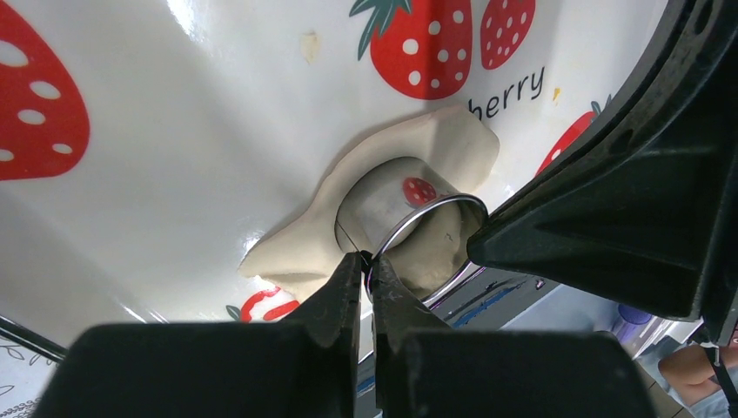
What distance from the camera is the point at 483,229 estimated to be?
15.3cm

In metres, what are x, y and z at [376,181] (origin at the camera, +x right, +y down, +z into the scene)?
(0.002, -0.013, 0.151)

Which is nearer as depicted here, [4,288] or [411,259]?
[4,288]

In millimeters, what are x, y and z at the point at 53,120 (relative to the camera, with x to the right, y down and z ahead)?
(-78, -23, 91)

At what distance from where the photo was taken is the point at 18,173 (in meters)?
0.09

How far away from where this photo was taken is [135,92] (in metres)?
0.10

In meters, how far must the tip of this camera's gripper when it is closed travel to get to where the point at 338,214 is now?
0.02

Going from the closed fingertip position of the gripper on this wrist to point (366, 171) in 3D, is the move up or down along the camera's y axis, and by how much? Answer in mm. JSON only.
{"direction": "up", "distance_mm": 35}

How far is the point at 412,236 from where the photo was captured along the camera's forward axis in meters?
0.17

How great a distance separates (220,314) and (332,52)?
0.367 ft

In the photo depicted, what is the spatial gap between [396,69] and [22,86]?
10.8 centimetres

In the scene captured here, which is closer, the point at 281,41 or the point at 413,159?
the point at 281,41

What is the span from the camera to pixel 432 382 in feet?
0.10

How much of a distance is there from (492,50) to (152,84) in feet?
0.44

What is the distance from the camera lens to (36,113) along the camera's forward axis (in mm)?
89

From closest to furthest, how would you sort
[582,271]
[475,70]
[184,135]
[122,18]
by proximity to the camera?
[122,18], [184,135], [582,271], [475,70]

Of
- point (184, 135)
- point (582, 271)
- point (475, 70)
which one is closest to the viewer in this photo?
point (184, 135)

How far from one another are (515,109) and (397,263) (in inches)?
4.03

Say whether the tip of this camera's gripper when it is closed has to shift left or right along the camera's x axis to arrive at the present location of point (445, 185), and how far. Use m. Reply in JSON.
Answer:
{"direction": "right", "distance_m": 0.034}

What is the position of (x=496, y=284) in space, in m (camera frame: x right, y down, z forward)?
(0.103, 0.058, 0.306)

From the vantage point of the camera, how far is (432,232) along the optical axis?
0.16 metres

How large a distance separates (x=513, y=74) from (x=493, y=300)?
0.658ft

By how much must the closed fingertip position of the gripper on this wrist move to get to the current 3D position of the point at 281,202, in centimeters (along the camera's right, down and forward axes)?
(-3.2, -2.3, -0.7)

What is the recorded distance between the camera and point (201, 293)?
0.14m

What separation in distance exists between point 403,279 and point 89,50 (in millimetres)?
131

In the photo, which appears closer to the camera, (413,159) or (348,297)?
(348,297)

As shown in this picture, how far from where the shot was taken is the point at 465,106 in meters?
0.17
